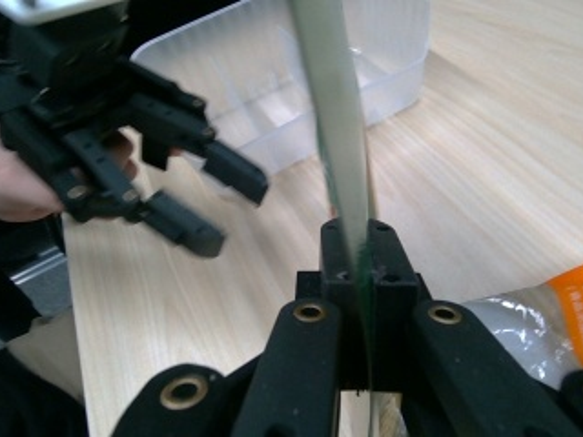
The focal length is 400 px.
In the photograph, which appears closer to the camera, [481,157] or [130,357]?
[130,357]

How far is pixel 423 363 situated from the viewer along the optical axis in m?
0.063

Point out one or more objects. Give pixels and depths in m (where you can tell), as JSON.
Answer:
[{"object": "container", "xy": [294, 82], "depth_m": 0.434}, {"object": "packet", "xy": [336, 110]}]

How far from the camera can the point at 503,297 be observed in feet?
0.660

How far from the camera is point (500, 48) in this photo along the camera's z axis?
1.282 ft

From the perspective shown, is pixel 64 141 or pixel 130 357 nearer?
pixel 64 141

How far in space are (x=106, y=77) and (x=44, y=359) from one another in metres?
0.312

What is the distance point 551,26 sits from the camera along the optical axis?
1.289ft

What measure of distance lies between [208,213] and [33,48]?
0.184m

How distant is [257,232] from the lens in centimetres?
32.2

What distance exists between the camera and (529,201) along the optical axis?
0.905 ft

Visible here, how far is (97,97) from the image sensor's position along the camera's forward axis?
215mm

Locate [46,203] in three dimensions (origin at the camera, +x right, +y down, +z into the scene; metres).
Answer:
(-0.139, -0.009, 0.232)

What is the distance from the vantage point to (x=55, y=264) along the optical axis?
1.285 metres

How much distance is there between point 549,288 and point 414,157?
0.158 m

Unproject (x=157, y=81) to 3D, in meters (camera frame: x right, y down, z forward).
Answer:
(-0.077, -0.080, 0.234)

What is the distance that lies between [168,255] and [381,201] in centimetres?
17.8
